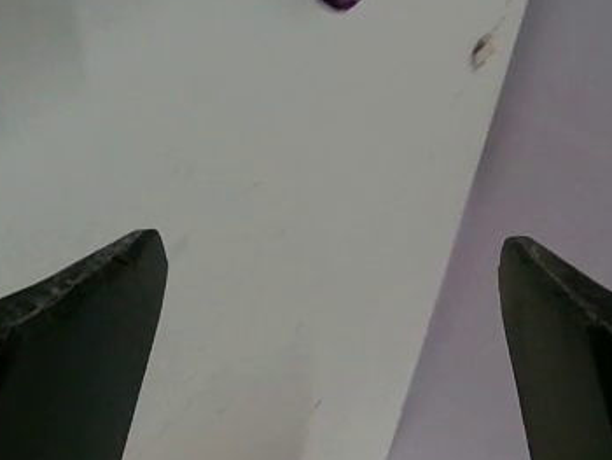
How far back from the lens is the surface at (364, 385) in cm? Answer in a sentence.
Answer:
The surface at (364, 385) sits 58.4 cm from the camera.
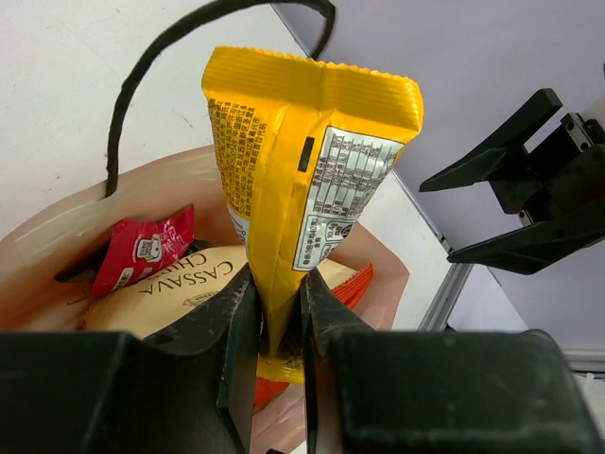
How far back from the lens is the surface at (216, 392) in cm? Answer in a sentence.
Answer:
The surface at (216, 392) sits 7.2 cm from the camera.
